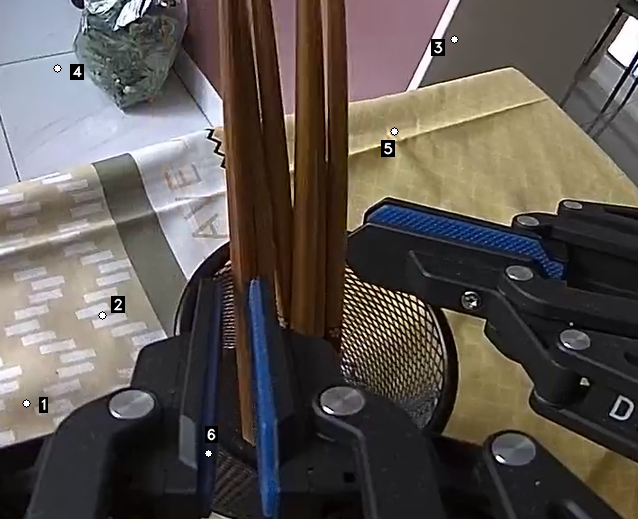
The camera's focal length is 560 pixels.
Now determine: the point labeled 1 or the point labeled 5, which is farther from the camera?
The point labeled 5.

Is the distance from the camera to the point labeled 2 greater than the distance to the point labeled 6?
Yes.

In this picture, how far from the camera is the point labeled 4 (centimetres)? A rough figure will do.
~133 centimetres.

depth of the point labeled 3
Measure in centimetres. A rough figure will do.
~72 centimetres.

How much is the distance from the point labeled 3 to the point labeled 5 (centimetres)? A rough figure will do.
~42 centimetres.

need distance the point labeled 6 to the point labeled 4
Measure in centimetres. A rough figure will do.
~153 centimetres.

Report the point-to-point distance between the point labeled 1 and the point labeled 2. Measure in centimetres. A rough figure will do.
~6 centimetres.

